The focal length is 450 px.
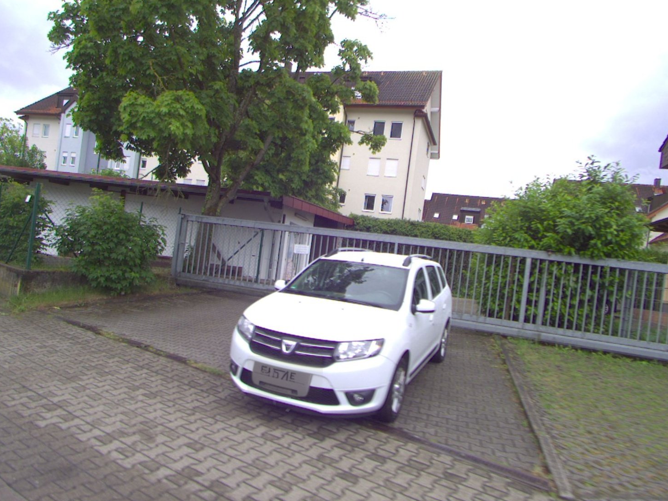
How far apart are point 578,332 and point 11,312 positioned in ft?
34.3

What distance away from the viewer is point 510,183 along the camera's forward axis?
936cm

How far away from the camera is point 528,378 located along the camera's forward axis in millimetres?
6058

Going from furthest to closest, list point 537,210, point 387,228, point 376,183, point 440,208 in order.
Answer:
1. point 440,208
2. point 376,183
3. point 387,228
4. point 537,210

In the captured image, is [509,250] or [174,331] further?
[509,250]

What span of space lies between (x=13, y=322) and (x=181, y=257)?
419 centimetres

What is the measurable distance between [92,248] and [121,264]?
24.0 inches

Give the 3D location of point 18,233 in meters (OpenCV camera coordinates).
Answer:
(-6.79, -0.36, 9.62)

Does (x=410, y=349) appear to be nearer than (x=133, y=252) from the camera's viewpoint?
Yes

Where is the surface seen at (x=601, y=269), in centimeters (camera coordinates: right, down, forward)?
(493, 35, 839)

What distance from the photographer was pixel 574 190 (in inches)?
364

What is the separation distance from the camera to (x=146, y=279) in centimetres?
898

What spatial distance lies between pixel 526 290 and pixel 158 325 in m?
6.73

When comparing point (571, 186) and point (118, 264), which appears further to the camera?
point (571, 186)

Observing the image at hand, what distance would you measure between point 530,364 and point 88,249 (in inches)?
304

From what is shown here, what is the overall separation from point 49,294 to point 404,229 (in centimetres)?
1824

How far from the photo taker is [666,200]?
49024 millimetres

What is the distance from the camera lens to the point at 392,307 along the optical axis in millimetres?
4605

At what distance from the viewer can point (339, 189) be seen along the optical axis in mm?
29659

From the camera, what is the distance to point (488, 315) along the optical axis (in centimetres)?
987

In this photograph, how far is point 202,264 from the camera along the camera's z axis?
458 inches

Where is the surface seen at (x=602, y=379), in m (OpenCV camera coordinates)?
(3.80, 1.76, 6.41)

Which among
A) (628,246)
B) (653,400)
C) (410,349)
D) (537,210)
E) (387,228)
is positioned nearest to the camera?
(410,349)
